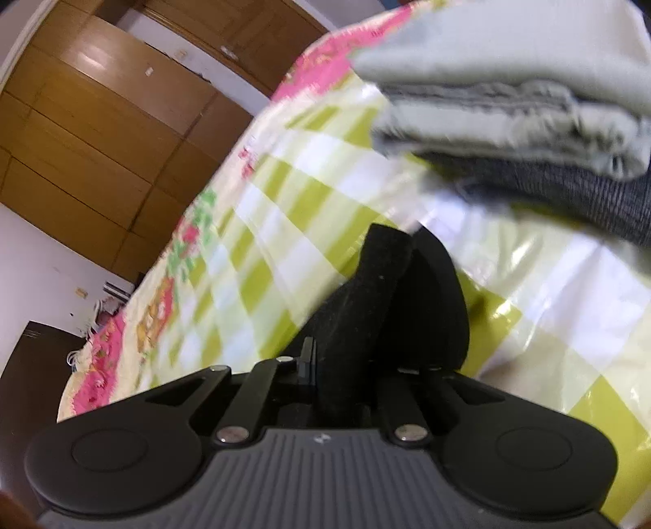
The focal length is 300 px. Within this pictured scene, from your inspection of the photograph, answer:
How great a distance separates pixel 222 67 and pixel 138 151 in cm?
108.4

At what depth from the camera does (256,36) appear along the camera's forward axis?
2084 mm

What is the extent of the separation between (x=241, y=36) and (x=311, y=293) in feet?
9.338

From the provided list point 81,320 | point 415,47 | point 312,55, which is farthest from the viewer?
point 81,320

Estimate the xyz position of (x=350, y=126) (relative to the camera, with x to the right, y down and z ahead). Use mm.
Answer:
(37, -172, 334)

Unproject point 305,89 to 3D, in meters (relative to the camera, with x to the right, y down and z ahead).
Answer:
(-0.035, -0.437, 0.640)

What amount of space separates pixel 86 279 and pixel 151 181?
920 millimetres

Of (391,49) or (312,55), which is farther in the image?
(312,55)

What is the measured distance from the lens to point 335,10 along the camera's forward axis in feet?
6.563

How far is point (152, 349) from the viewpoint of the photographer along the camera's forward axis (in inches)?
23.25

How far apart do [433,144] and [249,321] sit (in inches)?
10.02

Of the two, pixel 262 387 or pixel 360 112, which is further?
pixel 360 112

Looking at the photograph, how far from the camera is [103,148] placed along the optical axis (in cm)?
166.1

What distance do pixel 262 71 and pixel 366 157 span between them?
2.664 metres

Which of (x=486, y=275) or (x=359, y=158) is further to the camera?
(x=359, y=158)

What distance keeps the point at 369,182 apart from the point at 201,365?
0.305m

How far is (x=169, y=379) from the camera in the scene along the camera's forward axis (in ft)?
1.424

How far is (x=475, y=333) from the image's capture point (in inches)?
5.49

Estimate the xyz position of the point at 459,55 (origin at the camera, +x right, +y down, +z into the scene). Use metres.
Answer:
(0.070, -0.108, 0.111)

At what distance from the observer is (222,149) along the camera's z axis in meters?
2.044

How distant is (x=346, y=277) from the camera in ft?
0.745

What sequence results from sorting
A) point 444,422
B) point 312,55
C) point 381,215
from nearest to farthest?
point 444,422
point 381,215
point 312,55

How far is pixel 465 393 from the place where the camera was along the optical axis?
71 mm
